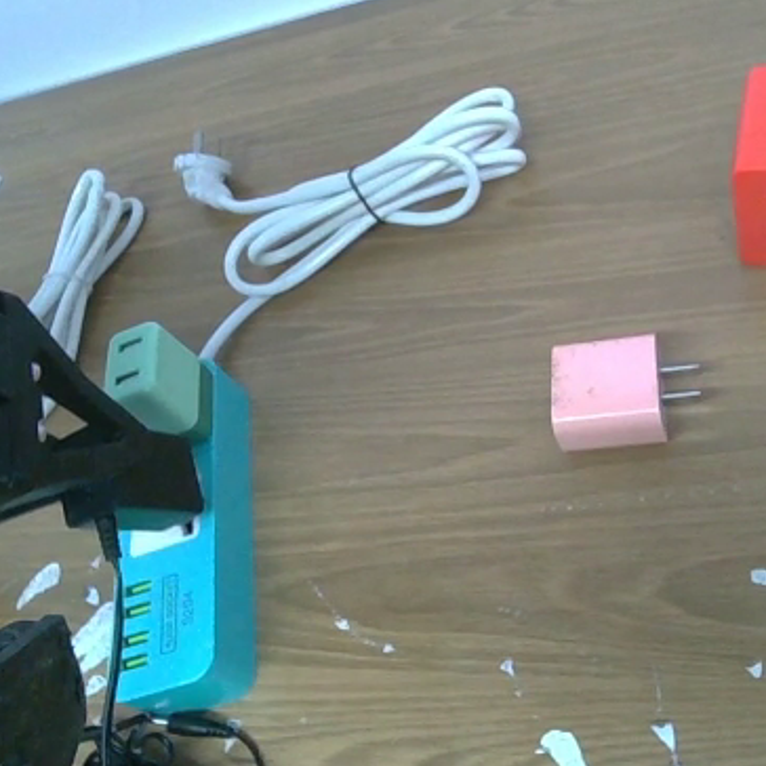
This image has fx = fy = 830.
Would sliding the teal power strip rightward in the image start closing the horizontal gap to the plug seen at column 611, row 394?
yes
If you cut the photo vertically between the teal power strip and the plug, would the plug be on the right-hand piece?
yes
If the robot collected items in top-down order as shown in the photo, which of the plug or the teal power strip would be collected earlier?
the plug
